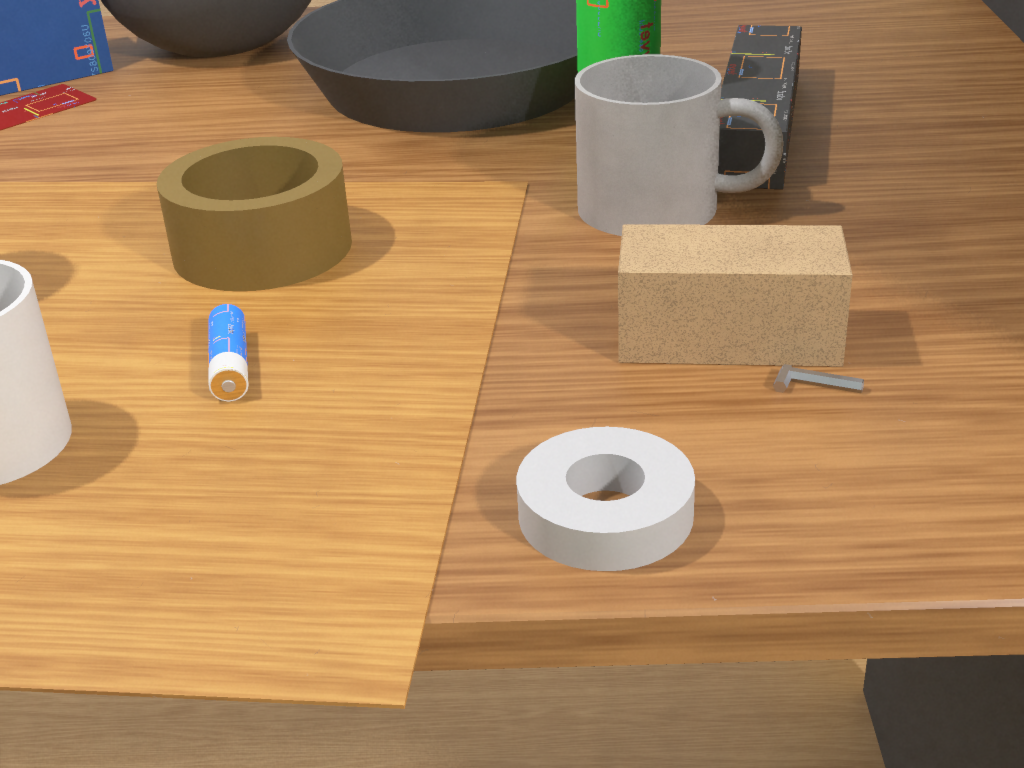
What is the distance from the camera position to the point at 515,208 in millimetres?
798

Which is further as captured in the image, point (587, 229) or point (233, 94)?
point (233, 94)

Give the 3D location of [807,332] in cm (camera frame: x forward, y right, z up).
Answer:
(62.5, 13.9, 2.4)

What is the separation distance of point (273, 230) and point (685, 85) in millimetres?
259

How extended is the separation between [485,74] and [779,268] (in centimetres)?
44.5

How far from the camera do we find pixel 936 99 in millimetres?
919

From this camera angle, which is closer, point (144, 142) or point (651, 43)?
point (651, 43)

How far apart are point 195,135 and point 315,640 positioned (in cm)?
53.7

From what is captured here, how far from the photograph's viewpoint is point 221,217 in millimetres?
701

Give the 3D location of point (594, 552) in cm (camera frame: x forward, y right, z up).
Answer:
(51.2, 3.2, -6.5)

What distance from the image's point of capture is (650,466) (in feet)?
1.77

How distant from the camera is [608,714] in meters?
1.62

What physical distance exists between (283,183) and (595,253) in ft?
0.63

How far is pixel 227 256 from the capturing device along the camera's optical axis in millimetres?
714

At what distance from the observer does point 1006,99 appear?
2.996 ft

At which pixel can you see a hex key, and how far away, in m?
(816, 379), 0.618 m

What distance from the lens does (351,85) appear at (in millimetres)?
895

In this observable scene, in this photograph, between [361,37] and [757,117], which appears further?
[361,37]
